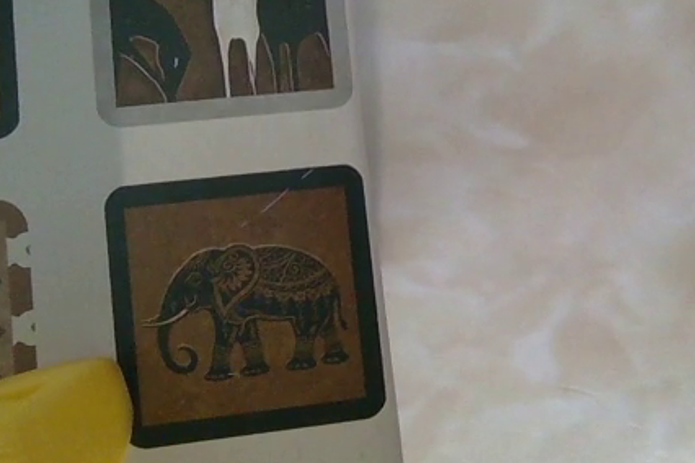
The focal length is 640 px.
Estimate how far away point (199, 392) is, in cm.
10.0
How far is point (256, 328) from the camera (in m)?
0.102
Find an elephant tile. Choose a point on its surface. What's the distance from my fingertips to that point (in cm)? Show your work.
Where the fingertips would meet: pixel (430, 399), depth ≈ 9.4 cm
Elephant tile: pixel (245, 310), depth ≈ 10.2 cm
Forward = object depth − fingertip depth = 10.2 − 9.4 = 0.8 cm
Right of the fingertips ≈ -2.9 cm
Down from the fingertips ≈ -1.1 cm
Straight-line distance = √(forward² + right² + down²) = √(0.8² + (-2.9)² + (-1.1)²) = 3.2 cm
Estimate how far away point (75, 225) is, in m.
0.101
